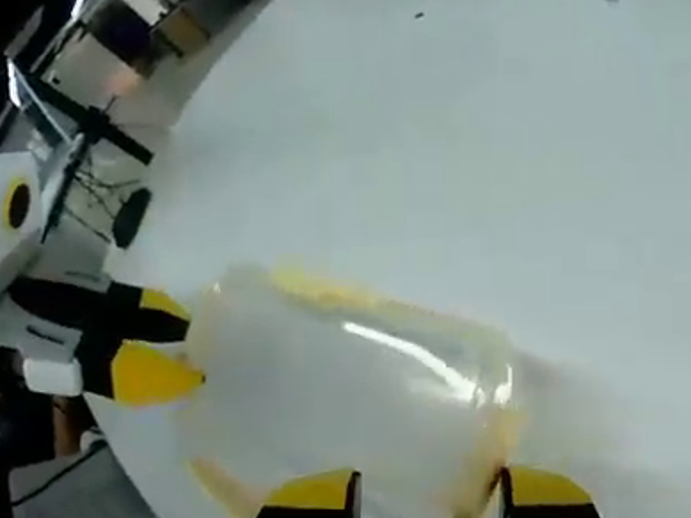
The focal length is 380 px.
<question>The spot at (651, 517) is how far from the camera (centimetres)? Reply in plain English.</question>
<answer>The range from the camera to the spot at (651, 517) is 10.1cm.</answer>
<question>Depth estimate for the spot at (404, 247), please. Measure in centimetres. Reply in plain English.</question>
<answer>Looking through the camera, the spot at (404, 247) is about 24.2cm away.</answer>
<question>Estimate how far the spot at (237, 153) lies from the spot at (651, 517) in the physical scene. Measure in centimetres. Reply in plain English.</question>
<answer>The real-world distance between the spot at (651, 517) and the spot at (237, 153) is approximately 49.2cm.</answer>
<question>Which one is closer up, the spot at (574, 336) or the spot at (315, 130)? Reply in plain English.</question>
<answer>Of the spot at (574, 336) and the spot at (315, 130), the one in front from the camera's view is the spot at (574, 336).</answer>
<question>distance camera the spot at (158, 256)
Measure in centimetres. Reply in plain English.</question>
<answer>The spot at (158, 256) appears at a camera distance of 44.2cm.</answer>
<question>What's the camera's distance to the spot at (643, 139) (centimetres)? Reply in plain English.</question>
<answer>The distance from the camera to the spot at (643, 139) comes out to 17.7cm.</answer>
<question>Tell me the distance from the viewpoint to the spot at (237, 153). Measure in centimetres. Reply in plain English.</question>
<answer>In camera coordinates, the spot at (237, 153) has a depth of 42.7cm.</answer>
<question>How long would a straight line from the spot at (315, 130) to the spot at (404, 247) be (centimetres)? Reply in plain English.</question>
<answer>The segment joining the spot at (315, 130) and the spot at (404, 247) has a length of 17.8cm.</answer>
